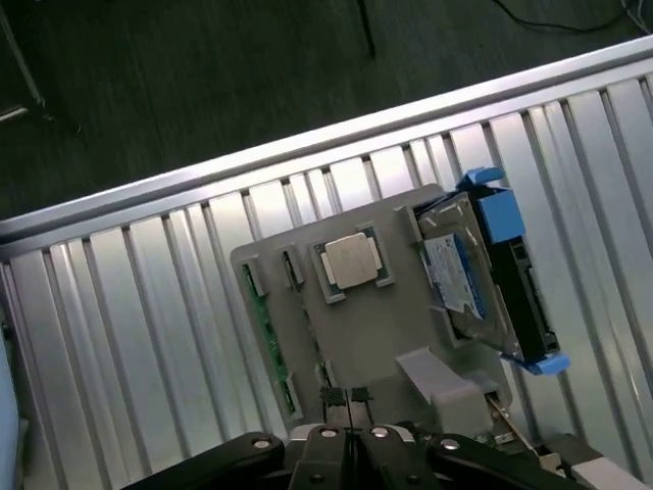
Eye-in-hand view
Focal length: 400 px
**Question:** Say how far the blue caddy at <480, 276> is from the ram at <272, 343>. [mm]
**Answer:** 190 millimetres

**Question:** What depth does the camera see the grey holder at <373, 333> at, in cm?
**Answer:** 36.7 centimetres

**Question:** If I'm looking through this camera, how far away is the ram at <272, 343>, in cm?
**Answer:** 35.2 centimetres

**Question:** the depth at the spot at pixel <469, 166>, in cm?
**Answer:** 38.1 centimetres

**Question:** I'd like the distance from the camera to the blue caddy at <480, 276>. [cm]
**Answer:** 24.1 centimetres

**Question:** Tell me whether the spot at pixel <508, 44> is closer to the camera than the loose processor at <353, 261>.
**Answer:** no

